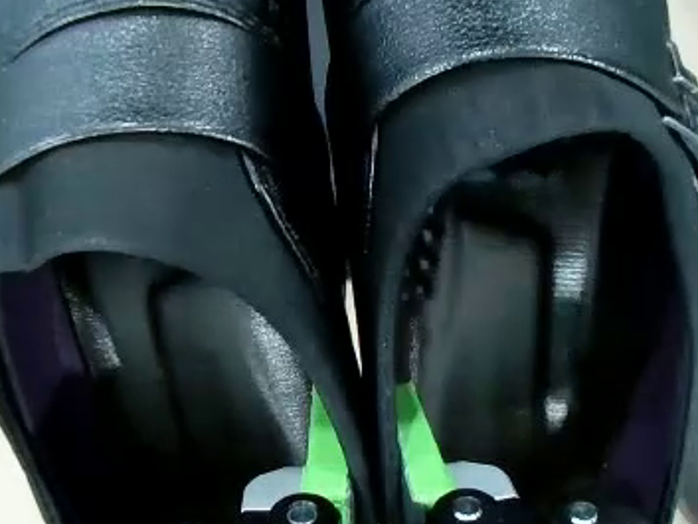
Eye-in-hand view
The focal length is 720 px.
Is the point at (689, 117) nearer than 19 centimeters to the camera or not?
Yes.
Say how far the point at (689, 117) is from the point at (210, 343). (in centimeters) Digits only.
9.9
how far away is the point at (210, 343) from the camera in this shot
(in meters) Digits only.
0.141
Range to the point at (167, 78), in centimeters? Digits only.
10.8
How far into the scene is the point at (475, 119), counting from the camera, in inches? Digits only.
4.1
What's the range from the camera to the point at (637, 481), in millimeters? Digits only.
133
